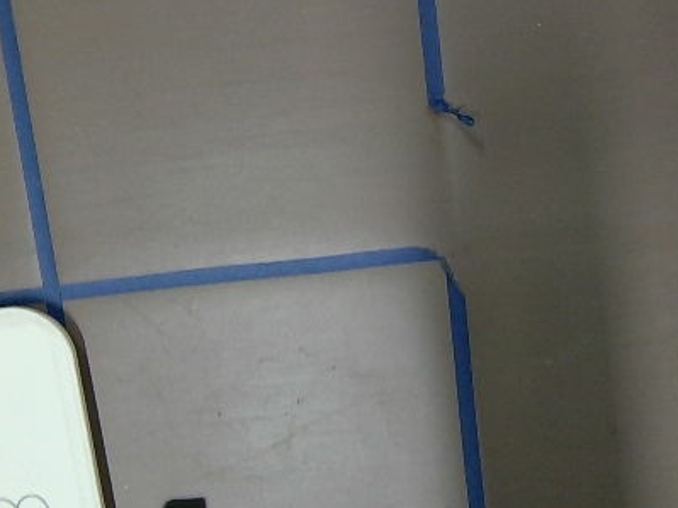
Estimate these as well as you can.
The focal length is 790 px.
What's the depth to the spot at pixel (531, 255)? Answer: 18.0 in
Along the viewing direction, how far away is the spot at pixel (446, 417)? Answer: 18.8 in
does the spot at pixel (337, 383) exceed 8 in in distance from the camera
Reply YES or NO. Answer: YES
From the camera, how far is the spot at pixel (563, 408)? Answer: 18.5 in
